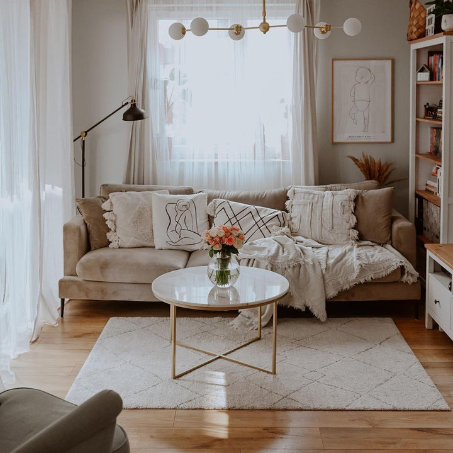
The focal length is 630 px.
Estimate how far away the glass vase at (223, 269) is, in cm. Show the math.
Opposite edges: (207, 271), (239, 271)
Physical size ≈ 18.1 cm
Size in pixels = 239 - 207 = 32 px
Distance = focal length · physical size / size in pixels = 630 · 18.1 / 32 = 356.3 cm
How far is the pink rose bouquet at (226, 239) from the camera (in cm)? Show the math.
Opposite edges: (202, 239), (245, 239)
Physical size ≈ 23.6 cm
Size in pixels = 245 - 202 = 43 px
Distance = focal length · physical size / size in pixels = 630 · 23.6 / 43 = 345.8 cm
